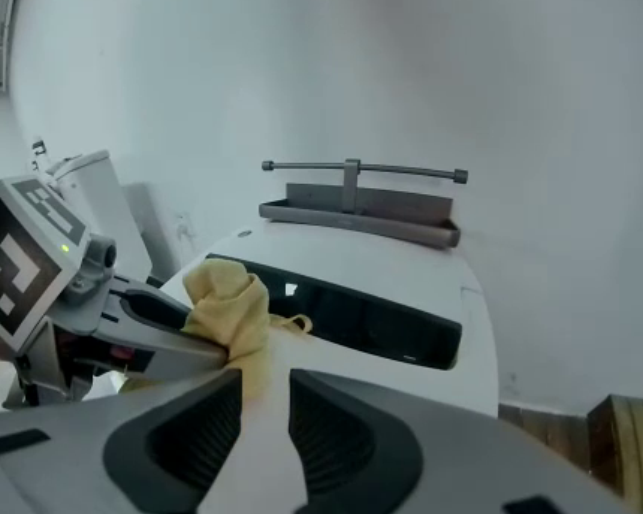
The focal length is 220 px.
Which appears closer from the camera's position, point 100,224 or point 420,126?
point 420,126

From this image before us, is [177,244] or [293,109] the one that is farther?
[177,244]

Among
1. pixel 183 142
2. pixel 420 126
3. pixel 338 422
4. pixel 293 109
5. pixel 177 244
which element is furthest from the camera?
pixel 177 244

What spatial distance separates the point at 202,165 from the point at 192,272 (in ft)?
1.390

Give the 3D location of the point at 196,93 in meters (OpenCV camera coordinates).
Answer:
(-0.251, -0.365, 0.374)

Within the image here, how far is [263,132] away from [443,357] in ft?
1.424

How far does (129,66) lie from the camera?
1.183ft

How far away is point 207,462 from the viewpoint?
0.064 metres

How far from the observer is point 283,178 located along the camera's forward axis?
424 mm

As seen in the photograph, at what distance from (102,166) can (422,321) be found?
0.794 metres

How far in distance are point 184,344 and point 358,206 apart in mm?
338

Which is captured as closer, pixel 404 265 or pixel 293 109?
pixel 404 265

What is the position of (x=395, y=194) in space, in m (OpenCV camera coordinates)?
(0.122, -0.099, 0.367)

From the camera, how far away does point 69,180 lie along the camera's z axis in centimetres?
37.0

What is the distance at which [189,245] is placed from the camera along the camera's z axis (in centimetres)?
63.4

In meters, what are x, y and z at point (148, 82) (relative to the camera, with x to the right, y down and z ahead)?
(-0.416, -0.466, 0.381)

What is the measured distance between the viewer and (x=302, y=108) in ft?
1.132

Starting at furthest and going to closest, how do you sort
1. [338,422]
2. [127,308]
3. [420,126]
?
[420,126] > [127,308] > [338,422]

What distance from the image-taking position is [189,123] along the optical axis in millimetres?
417

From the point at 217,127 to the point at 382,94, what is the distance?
1.086 feet

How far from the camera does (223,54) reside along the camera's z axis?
31.7 centimetres

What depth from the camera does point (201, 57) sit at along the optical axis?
0.326 metres

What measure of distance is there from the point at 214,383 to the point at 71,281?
105 millimetres
